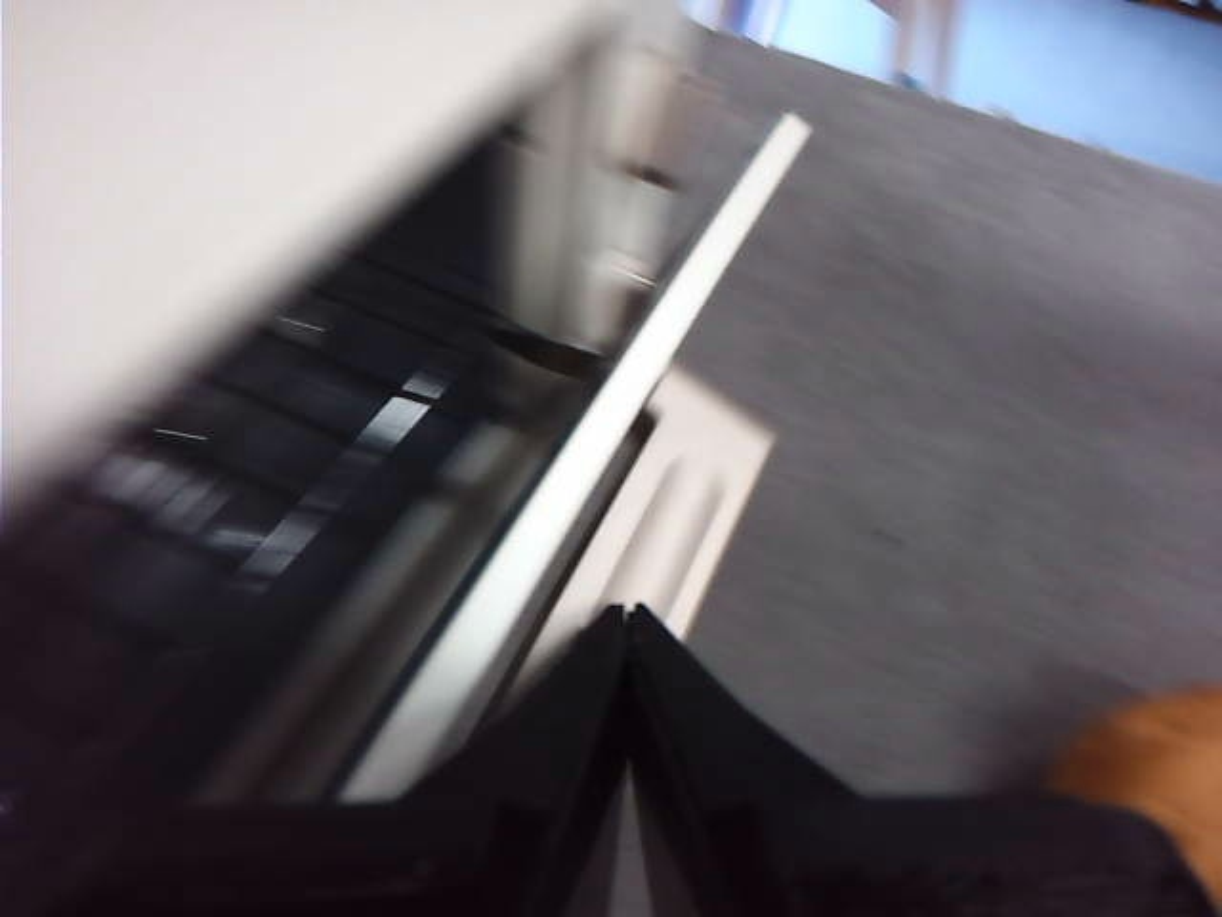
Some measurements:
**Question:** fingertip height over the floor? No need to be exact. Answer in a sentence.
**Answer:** The tips are 18 centimetres up.

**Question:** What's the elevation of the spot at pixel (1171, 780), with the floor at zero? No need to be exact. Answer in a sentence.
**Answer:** It's 5 centimetres up.

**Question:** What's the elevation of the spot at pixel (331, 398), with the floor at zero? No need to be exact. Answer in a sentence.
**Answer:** It's 4 centimetres up.

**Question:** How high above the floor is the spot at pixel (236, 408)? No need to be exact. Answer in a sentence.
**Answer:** It's 4 centimetres up.

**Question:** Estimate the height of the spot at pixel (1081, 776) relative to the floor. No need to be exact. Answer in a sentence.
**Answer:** It's 3 centimetres up.

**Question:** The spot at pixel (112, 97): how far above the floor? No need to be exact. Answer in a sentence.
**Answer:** Its height is 20 centimetres.

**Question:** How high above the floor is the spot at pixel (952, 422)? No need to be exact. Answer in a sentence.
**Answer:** Its height is 0 centimetres.

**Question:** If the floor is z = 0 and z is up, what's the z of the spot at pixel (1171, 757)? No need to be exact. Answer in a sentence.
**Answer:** Its height is 5 centimetres.

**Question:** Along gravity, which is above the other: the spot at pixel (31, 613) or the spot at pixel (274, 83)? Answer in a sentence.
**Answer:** The spot at pixel (274, 83) is higher.

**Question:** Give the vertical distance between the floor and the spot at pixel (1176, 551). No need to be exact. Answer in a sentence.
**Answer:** It's 0 centimetres up.

